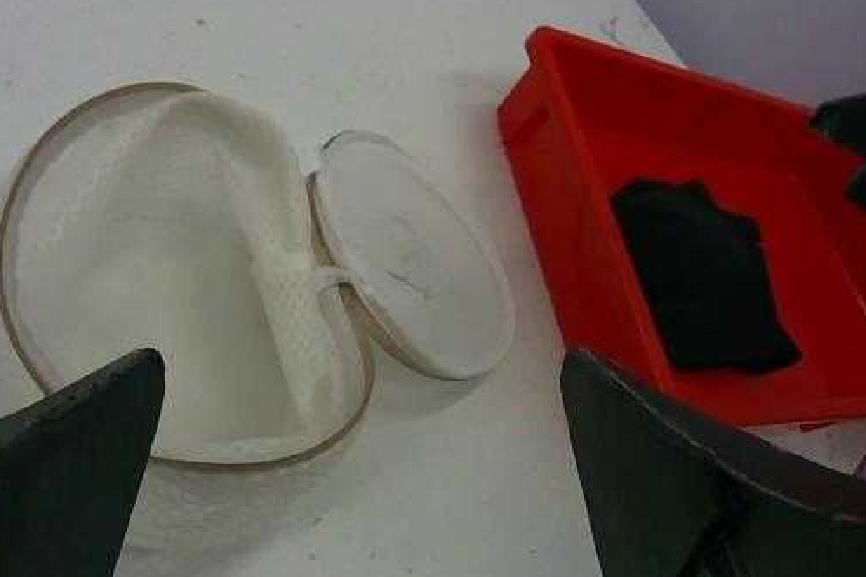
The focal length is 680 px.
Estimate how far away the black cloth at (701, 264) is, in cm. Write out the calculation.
Actual span ~ 13.9 cm
Edge pixels: (675, 186), (736, 368)
Span in pixels = sqrt((736 - 675)**2 + (368 - 186)**2) = 192 px
Distance from the camera = focal length * actual span / span in pixels = 680 * 13.9 / 192 = 49.2 cm
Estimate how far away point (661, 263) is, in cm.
47.4
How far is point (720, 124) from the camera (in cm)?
62.1
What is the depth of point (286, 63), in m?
0.452
